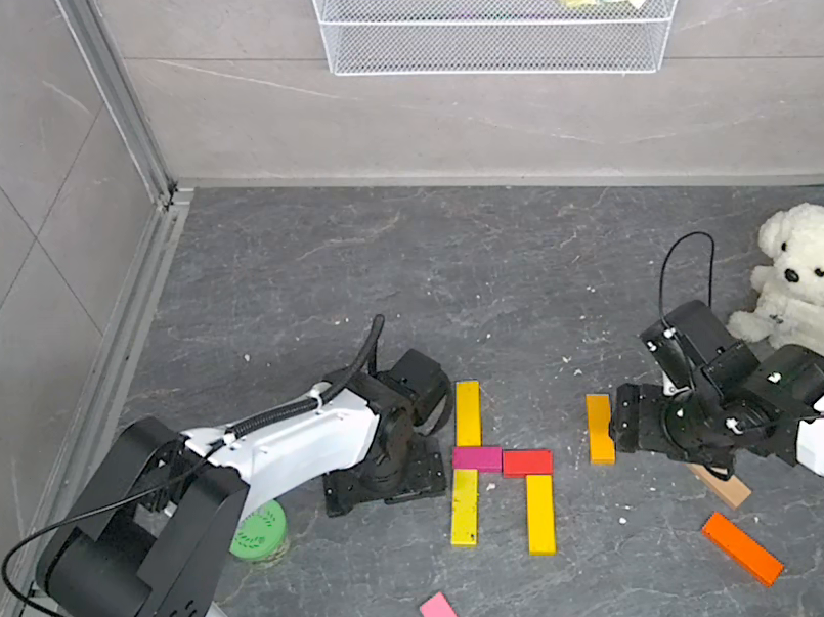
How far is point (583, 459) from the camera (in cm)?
92.8
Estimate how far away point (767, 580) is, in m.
0.828
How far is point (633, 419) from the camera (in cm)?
74.5
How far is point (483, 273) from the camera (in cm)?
111.9
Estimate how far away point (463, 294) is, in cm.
109.3
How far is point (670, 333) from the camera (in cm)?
63.5
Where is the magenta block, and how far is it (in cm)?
(488, 456), 92.6 cm
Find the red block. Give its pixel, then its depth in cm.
(517, 464), 91.9 cm
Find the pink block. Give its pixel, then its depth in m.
(436, 611), 0.809 m
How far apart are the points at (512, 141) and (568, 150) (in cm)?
9.5
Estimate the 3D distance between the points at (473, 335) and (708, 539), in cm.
39.4
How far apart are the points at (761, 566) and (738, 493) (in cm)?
8.3
